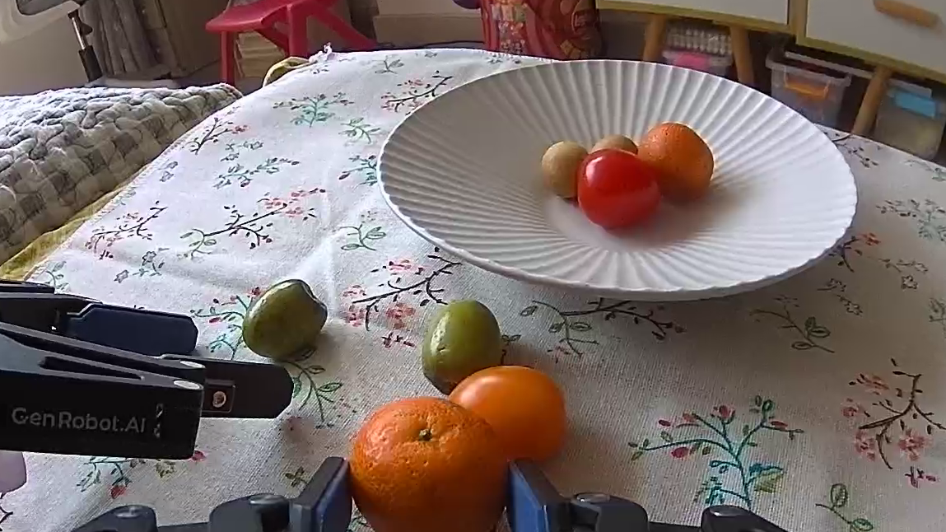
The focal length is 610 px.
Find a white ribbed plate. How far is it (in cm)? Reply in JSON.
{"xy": [462, 165], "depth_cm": 27.5}
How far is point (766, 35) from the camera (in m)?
0.90
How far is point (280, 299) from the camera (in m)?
0.22
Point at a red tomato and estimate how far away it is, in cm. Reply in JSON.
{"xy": [617, 184], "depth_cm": 24.0}
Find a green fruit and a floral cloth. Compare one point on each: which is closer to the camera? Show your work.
Green fruit: at (462, 340), depth ≈ 19.7 cm
Floral cloth: at (896, 403), depth ≈ 16.7 cm
Compare the depths: 16.7 < 19.7
Answer: floral cloth
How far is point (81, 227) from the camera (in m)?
0.34
